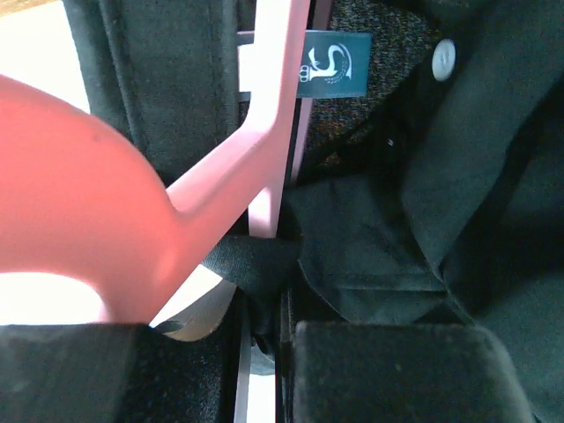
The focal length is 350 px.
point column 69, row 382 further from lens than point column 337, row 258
no

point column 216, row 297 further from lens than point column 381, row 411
yes

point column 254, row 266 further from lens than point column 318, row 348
yes

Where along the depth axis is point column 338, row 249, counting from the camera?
198 mm

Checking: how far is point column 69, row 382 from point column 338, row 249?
176 mm

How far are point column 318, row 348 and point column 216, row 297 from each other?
66 mm

